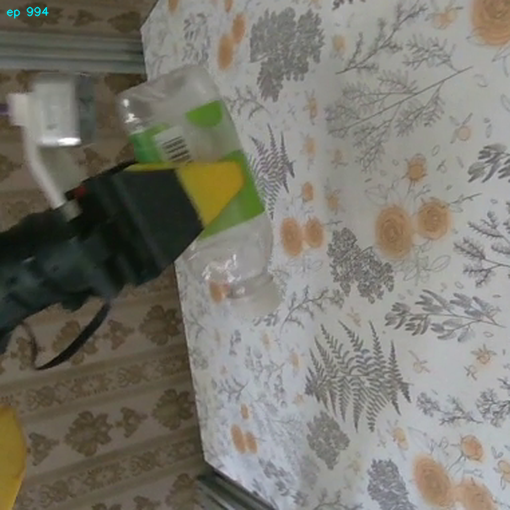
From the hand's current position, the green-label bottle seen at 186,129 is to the left.
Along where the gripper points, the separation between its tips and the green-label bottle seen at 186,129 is 9 inches.
